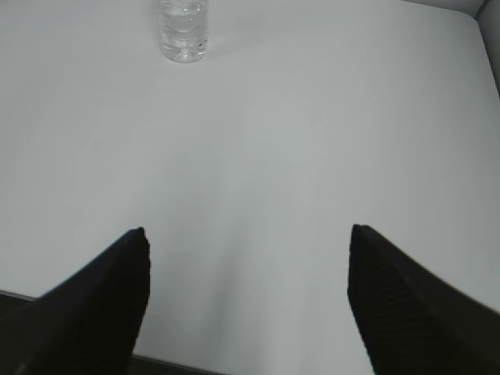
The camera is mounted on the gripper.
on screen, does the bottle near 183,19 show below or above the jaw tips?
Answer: Above.
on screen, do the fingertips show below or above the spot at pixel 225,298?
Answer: Above.
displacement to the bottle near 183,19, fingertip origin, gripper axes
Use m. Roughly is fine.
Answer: Left 0.07 meters; up 0.05 meters; forward 0.38 meters.
